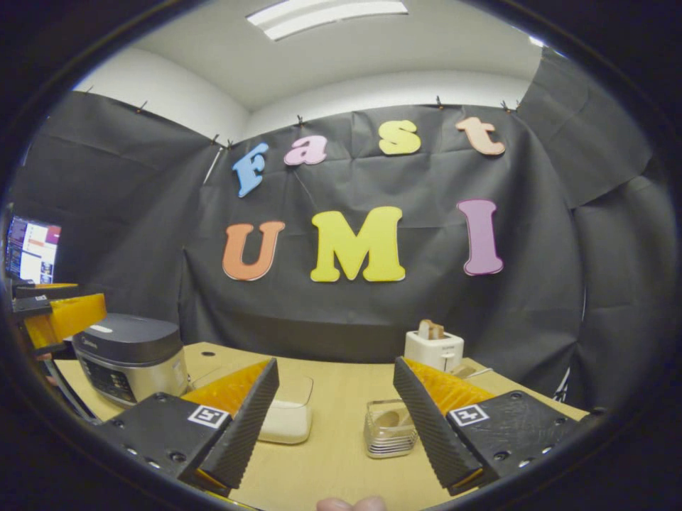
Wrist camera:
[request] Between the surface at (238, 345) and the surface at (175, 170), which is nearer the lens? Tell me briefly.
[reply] the surface at (238, 345)
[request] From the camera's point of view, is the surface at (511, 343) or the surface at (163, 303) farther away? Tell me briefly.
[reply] It's the surface at (163, 303).
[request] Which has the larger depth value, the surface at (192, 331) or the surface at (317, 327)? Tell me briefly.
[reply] The farther one is the surface at (192, 331).
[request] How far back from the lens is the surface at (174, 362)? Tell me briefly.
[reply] Somewhere near 28.8 centimetres.
